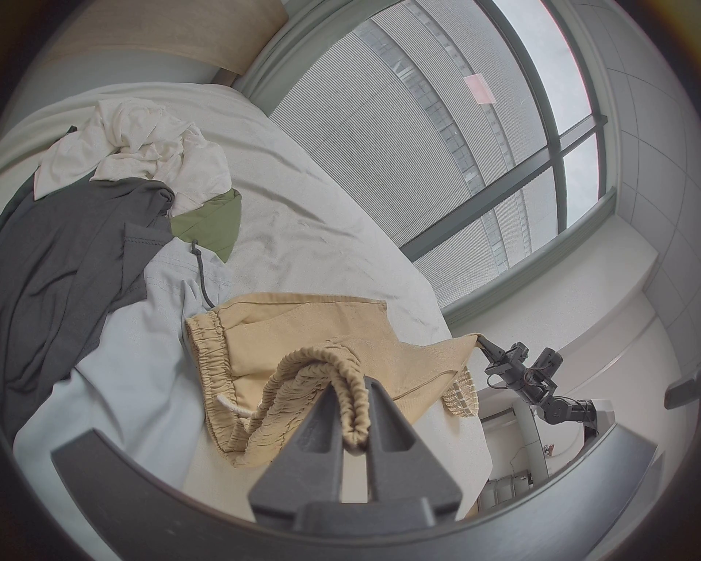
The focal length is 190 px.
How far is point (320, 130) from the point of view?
91.5 centimetres

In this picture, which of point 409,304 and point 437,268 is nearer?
point 409,304

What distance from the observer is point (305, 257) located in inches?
15.28

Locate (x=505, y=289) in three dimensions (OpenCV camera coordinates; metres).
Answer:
(1.552, 0.089, 1.569)

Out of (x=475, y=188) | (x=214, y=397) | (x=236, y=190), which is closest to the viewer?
(x=214, y=397)

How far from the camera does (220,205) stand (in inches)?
9.14

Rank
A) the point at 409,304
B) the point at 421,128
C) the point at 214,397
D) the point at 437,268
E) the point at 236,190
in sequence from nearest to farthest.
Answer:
the point at 214,397, the point at 236,190, the point at 409,304, the point at 421,128, the point at 437,268

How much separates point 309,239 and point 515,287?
2.102 meters

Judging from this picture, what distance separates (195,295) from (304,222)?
0.343 meters

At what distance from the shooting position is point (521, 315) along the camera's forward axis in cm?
147.7

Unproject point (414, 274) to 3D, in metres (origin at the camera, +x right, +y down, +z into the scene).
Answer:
(0.425, -0.044, 1.231)

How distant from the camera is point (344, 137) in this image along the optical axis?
95.5 centimetres

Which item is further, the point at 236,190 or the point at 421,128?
the point at 421,128

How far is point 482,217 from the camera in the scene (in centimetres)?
124.0

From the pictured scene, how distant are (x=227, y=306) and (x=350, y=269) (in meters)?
0.359

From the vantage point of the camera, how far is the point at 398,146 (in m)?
1.002

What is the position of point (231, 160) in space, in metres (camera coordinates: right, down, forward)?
(-0.272, -0.275, 0.341)

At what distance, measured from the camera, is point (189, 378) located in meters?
0.129

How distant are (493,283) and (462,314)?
44.7cm

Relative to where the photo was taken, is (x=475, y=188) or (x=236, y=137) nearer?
(x=236, y=137)

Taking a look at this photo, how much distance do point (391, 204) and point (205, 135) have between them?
1.175 metres

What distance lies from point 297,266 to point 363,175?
3.359 feet

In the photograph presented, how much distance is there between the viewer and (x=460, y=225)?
1261 mm
